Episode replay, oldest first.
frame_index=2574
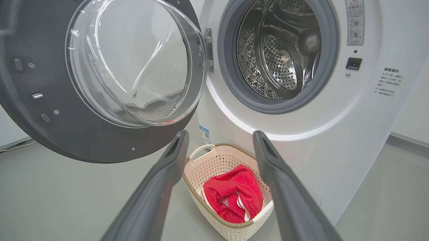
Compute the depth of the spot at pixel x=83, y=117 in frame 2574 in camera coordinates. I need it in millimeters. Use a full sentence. The camera is separated from the spot at pixel x=83, y=117 in frame 2574 by 294 mm.
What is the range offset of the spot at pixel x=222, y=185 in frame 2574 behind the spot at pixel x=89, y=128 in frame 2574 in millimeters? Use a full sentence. Depth-wise, the spot at pixel x=222, y=185 in frame 2574 exceeds the spot at pixel x=89, y=128 in frame 2574 by 203 mm.
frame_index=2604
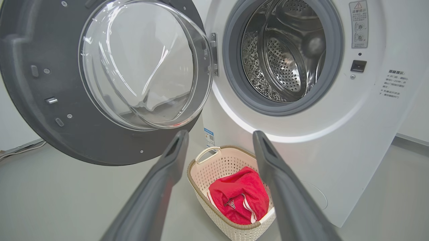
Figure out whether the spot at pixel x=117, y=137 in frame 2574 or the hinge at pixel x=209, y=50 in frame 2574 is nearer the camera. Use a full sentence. Looking at the hinge at pixel x=209, y=50 in frame 2574 and the spot at pixel x=117, y=137 in frame 2574, the camera sits closer to the spot at pixel x=117, y=137 in frame 2574.
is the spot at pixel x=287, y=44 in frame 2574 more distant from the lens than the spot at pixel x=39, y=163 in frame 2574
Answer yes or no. no
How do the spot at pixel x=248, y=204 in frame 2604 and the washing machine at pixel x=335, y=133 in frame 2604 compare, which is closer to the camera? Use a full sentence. Between the spot at pixel x=248, y=204 in frame 2604 and the washing machine at pixel x=335, y=133 in frame 2604, the one that comes first in depth is the washing machine at pixel x=335, y=133 in frame 2604.
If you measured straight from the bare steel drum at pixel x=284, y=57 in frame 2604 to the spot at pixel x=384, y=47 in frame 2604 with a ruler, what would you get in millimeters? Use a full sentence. Between the bare steel drum at pixel x=284, y=57 in frame 2604 and the spot at pixel x=384, y=47 in frame 2604, the distance is 188 mm.
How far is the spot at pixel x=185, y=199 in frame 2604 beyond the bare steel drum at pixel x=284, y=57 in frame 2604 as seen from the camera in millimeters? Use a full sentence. Relative to the bare steel drum at pixel x=284, y=57 in frame 2604, the spot at pixel x=185, y=199 in frame 2604 is further back by 223 mm.
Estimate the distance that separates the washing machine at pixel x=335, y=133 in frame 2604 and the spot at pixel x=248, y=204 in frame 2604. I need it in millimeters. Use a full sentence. The real-world distance between the washing machine at pixel x=335, y=133 in frame 2604 and the spot at pixel x=248, y=204 in frame 2604 is approximately 288 mm.
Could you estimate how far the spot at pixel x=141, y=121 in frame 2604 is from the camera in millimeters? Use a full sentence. In camera coordinates, the spot at pixel x=141, y=121 in frame 2604 has a depth of 359 mm.
